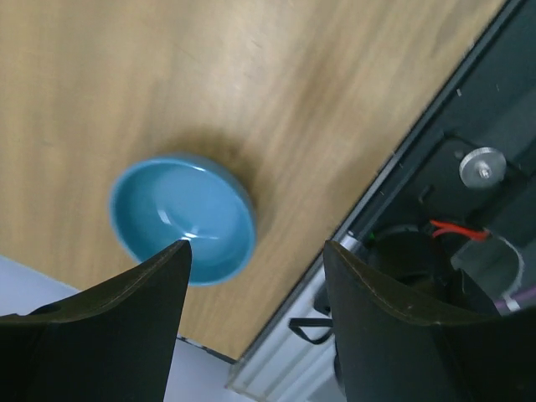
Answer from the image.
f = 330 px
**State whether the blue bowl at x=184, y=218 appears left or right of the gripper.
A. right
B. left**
B. left

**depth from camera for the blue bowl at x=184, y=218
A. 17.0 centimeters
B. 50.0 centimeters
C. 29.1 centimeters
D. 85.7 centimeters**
C. 29.1 centimeters

